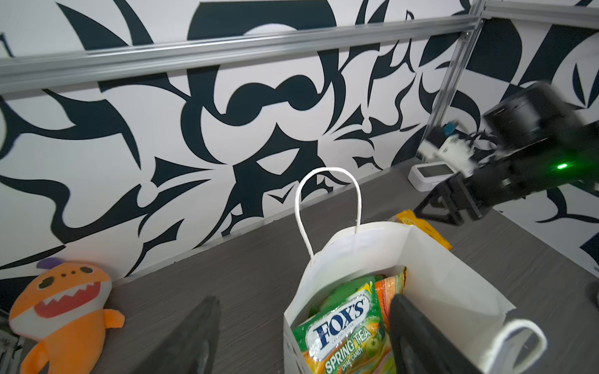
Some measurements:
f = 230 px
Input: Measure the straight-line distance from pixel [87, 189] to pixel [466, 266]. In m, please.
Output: 0.582
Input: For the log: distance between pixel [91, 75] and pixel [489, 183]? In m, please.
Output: 0.569
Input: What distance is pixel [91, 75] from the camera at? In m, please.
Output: 0.304
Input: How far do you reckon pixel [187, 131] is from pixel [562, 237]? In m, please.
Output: 0.964
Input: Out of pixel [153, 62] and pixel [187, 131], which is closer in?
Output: pixel [153, 62]
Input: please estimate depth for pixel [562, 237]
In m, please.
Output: 0.604
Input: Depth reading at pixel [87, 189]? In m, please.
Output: 0.406
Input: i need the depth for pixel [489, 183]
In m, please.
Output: 0.326
